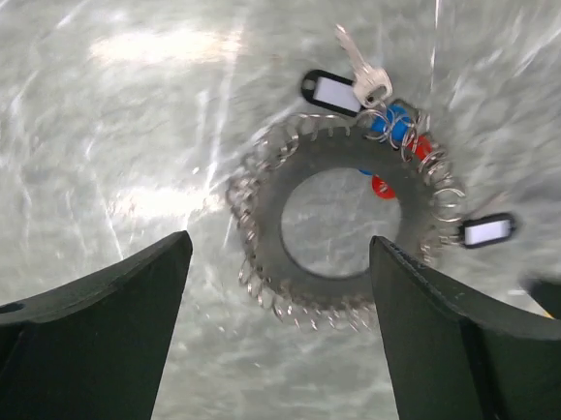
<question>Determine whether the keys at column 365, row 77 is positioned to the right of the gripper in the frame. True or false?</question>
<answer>True</answer>
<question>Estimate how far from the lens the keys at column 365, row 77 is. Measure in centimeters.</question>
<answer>Around 24.2 cm</answer>
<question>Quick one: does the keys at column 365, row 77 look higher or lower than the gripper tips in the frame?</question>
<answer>Higher</answer>
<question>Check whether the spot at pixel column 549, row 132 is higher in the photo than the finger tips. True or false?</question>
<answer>True</answer>
